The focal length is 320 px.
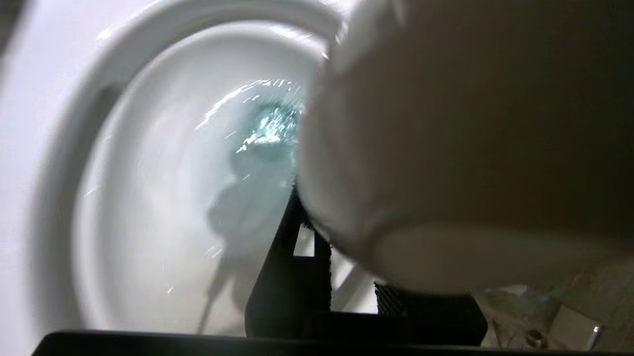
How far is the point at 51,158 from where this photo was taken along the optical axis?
0.773 ft

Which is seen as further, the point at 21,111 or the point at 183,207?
the point at 183,207

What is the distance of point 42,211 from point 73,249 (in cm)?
5.8

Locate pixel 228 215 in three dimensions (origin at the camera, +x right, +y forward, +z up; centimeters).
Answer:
(-11.7, 41.6, -5.0)

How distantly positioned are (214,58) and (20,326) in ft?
0.91

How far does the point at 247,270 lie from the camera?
1.302ft

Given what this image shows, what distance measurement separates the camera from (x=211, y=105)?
37.8 centimetres

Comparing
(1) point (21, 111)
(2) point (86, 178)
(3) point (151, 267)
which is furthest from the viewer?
(3) point (151, 267)

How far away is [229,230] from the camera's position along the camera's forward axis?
16.22 inches

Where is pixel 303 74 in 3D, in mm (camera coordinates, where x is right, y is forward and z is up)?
(-16, 360, 116)

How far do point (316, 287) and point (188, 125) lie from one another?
13.44 inches

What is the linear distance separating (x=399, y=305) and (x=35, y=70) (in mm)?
285

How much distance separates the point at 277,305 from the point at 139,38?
26.2cm

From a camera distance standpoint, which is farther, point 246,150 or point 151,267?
point 246,150

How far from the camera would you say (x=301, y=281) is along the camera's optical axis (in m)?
0.08

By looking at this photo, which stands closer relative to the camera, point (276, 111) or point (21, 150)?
point (21, 150)

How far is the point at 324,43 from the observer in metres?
0.31

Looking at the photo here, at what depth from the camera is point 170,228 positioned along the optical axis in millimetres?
379

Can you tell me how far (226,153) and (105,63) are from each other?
191 millimetres

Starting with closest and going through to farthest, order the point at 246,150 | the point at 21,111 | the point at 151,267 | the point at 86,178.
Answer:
1. the point at 21,111
2. the point at 86,178
3. the point at 151,267
4. the point at 246,150

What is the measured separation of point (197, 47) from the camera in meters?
0.31

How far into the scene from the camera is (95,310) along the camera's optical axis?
0.968 ft

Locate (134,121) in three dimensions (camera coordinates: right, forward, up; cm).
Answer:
(-18.4, 32.0, 5.6)
